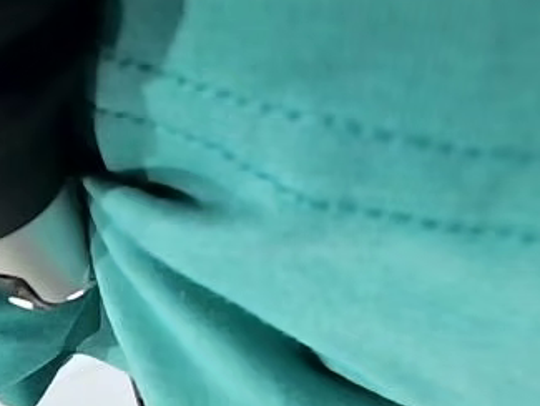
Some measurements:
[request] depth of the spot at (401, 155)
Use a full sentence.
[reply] The z-distance from the camera to the spot at (401, 155) is 65 millimetres.
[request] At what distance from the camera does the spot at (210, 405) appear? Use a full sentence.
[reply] The depth of the spot at (210, 405) is 89 millimetres.
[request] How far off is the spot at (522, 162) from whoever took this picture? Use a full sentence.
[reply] The depth of the spot at (522, 162) is 81 millimetres.
